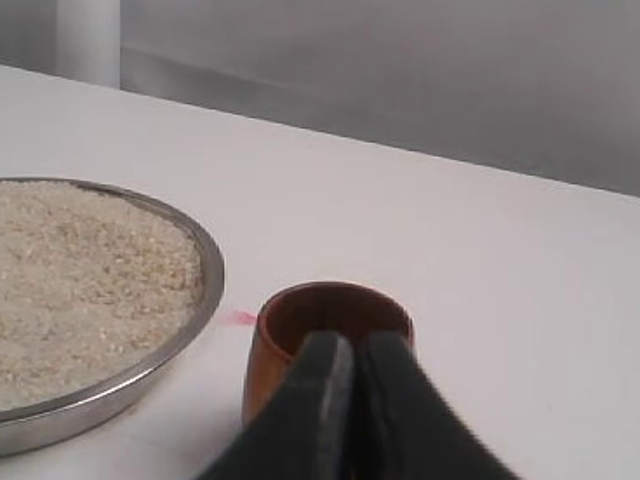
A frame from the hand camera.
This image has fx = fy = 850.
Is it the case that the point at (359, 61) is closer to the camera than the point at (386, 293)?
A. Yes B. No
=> B.
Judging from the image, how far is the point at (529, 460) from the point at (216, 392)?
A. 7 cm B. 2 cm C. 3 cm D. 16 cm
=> D.
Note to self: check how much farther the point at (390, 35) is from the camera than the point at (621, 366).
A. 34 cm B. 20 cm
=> A.
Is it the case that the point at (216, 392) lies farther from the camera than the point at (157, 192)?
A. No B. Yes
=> A.
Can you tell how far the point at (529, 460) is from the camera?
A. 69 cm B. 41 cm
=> B.
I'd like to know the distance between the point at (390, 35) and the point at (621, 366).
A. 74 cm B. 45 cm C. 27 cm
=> B.
